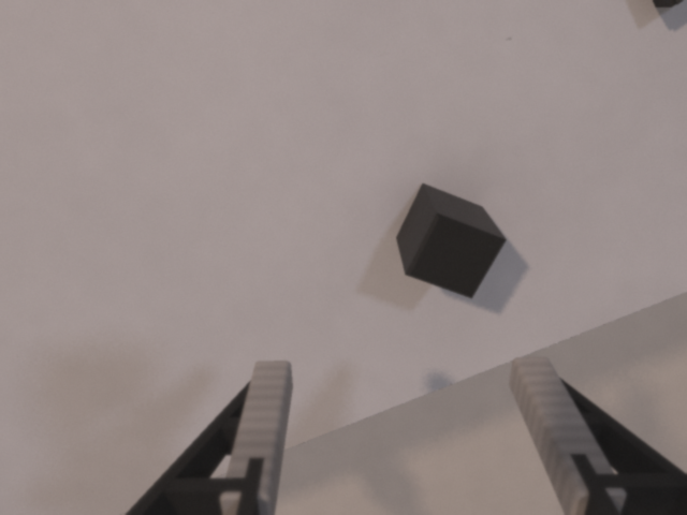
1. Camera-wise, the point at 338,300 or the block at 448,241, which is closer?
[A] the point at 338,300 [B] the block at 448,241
B
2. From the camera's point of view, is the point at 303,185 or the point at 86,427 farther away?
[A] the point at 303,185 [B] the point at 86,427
B
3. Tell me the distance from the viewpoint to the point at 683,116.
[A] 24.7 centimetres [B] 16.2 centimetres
B
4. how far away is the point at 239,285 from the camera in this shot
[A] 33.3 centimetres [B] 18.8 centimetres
B
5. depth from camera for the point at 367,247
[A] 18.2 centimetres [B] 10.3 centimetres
A
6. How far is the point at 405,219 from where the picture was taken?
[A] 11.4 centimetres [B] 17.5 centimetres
B
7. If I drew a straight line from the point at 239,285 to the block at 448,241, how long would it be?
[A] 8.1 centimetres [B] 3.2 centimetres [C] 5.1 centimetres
A
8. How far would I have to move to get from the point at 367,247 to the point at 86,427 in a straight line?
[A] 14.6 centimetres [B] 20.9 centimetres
A
